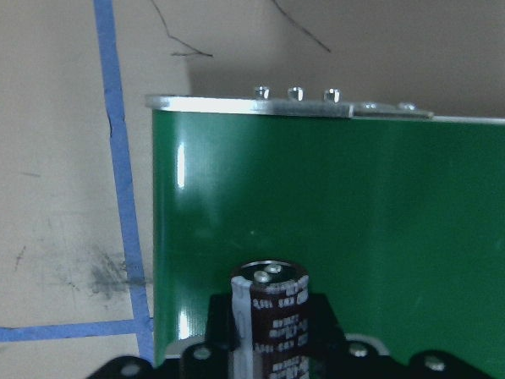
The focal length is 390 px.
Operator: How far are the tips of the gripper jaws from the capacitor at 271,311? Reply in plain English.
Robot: The gap between the jaw tips and the capacitor at 271,311 is about 2.5 centimeters.
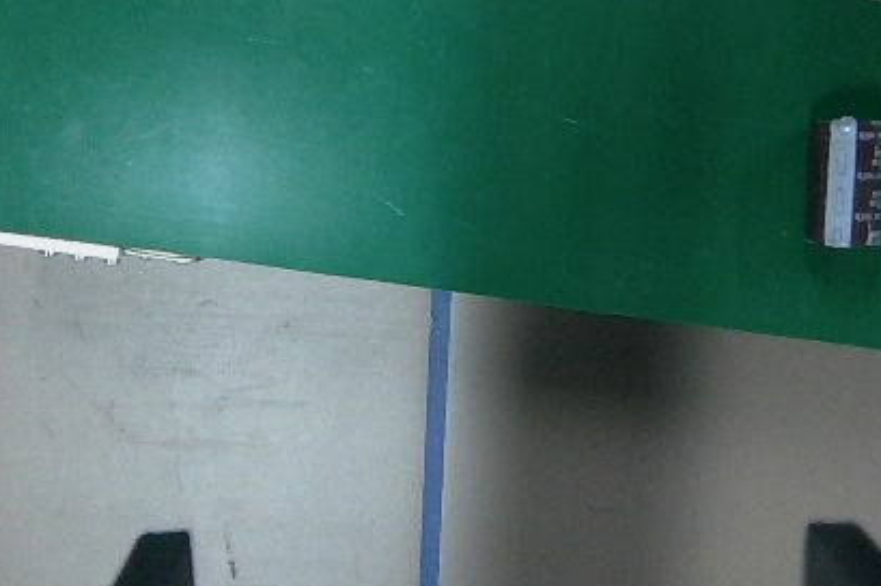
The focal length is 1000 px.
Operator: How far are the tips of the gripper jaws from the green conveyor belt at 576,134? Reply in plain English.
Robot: The gap between the jaw tips and the green conveyor belt at 576,134 is about 28.8 centimeters.
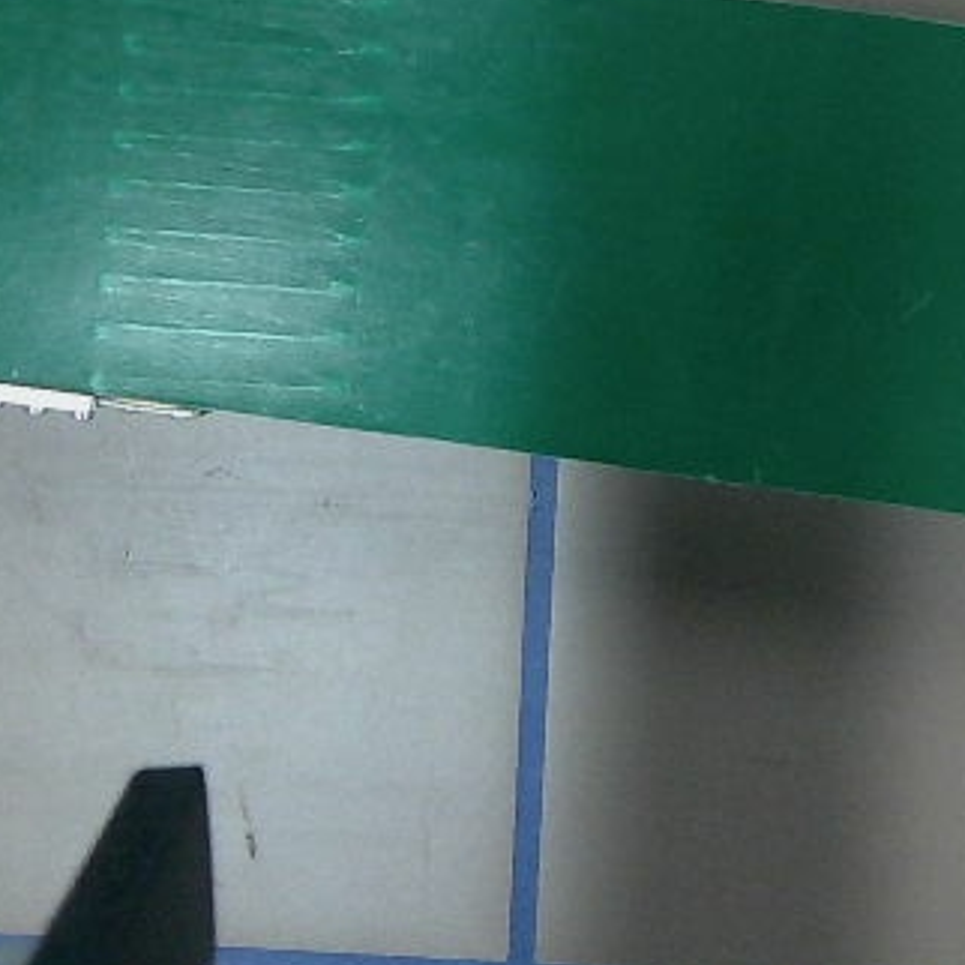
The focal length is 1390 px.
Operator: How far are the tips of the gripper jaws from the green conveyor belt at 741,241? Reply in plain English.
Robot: The gap between the jaw tips and the green conveyor belt at 741,241 is about 28.4 centimeters.
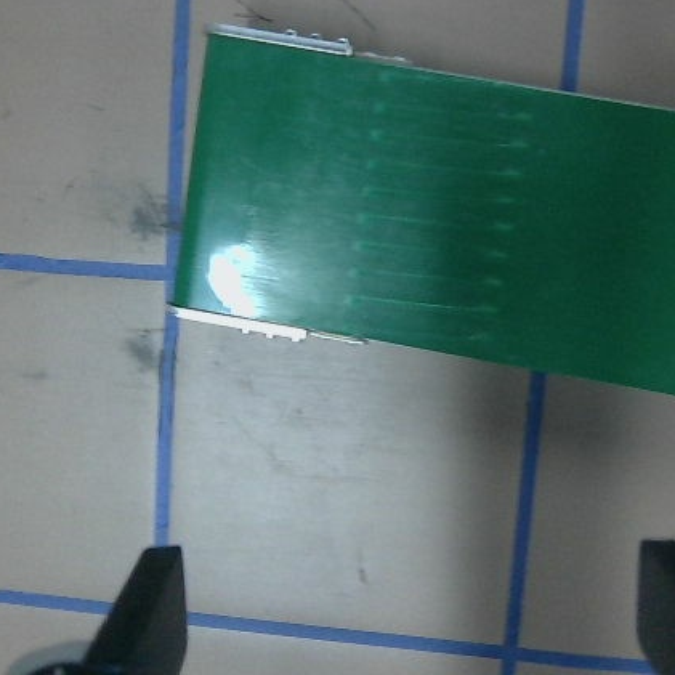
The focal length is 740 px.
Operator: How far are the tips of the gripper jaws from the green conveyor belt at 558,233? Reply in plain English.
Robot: The gap between the jaw tips and the green conveyor belt at 558,233 is about 27.2 centimeters.
